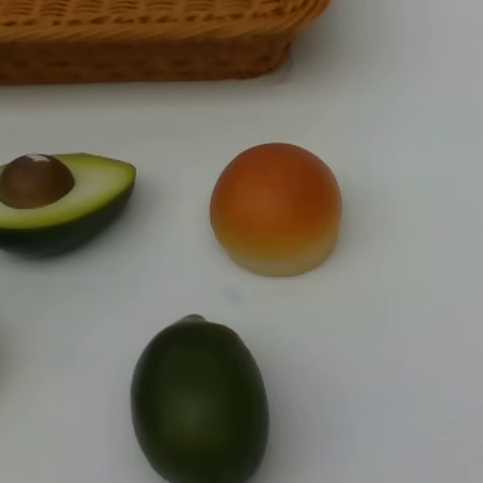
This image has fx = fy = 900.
After turning the image 90 degrees counterclockwise, is the avocado below or above the green fruit at (202, 403)?
Below.

Which of the avocado or the green fruit at (202, 403) does not have the other one to its left, from the camera's view?
The avocado.

